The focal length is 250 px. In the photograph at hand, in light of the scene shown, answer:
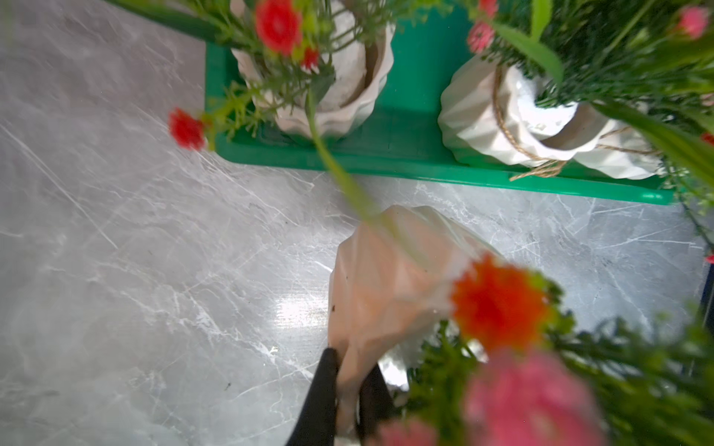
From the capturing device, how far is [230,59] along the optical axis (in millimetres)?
146

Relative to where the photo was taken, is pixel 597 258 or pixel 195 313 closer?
pixel 195 313

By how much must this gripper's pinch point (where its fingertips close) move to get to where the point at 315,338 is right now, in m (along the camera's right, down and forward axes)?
(-0.034, 0.060, 0.152)

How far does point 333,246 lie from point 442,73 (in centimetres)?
17.6

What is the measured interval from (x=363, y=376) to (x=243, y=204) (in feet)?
0.591

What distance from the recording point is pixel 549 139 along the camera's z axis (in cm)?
17.7

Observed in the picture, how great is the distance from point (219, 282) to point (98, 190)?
115 millimetres

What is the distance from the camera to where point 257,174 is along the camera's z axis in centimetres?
21.5

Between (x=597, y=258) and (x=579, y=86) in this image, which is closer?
(x=579, y=86)

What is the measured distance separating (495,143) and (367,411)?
0.571 feet

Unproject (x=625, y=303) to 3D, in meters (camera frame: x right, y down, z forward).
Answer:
(0.329, 0.094, 0.298)

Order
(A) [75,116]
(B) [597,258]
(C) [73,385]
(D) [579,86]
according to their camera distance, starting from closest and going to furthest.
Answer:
1. (D) [579,86]
2. (A) [75,116]
3. (C) [73,385]
4. (B) [597,258]

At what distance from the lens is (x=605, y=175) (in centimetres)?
20.5

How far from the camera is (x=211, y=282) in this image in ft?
0.735

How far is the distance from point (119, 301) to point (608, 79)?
35.7cm

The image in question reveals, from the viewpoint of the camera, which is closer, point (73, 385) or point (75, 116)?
point (75, 116)

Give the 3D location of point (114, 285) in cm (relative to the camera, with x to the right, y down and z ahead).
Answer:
(-20.0, 5.3, 21.3)

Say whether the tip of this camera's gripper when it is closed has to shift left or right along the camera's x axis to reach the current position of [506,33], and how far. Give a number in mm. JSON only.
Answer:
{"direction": "right", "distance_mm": 58}

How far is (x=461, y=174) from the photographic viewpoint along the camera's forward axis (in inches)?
6.90

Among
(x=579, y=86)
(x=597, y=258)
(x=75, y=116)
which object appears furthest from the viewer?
(x=597, y=258)

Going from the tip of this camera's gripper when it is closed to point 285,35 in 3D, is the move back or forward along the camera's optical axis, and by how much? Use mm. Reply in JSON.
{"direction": "back", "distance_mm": 45}

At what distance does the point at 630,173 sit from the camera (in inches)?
7.58

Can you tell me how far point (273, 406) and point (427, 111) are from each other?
1.010 feet

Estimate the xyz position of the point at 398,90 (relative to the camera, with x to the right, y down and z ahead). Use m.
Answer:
(0.043, -0.106, 0.219)

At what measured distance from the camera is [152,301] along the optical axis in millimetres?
219

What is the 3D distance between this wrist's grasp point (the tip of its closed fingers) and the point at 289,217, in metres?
0.150

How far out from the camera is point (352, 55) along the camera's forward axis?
142 millimetres
